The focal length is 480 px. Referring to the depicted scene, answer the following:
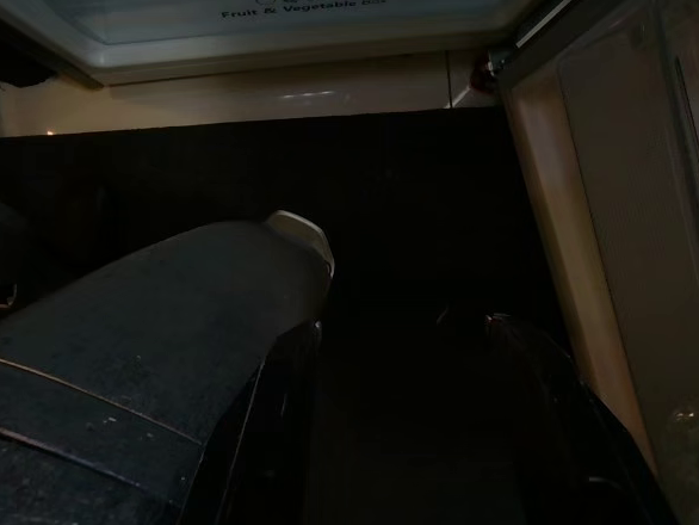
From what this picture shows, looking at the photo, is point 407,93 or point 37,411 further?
point 407,93

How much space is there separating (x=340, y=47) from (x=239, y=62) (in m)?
0.122

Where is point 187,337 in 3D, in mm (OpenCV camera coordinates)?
(-37, 17, 111)

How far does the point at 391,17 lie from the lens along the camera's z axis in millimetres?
522

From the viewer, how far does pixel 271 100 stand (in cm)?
60.8

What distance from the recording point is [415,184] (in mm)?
628

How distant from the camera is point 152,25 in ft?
1.633

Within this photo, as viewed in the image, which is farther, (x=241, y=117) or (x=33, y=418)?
(x=241, y=117)

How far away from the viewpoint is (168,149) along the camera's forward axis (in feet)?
1.965

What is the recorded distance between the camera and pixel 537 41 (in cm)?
48.2

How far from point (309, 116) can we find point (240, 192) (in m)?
0.131

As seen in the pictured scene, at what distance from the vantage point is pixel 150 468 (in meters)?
0.079

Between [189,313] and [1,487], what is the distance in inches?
1.97

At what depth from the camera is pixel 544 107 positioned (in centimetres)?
52.2

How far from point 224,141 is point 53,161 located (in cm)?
21.0

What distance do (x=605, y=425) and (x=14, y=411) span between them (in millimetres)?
98

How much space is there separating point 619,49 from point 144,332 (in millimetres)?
377

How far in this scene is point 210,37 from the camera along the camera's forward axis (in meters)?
0.527

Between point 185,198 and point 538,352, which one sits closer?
point 538,352

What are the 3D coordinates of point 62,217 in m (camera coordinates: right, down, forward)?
(-0.355, -0.055, 0.602)

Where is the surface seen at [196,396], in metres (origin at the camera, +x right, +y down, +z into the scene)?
(-0.031, 0.027, 0.097)
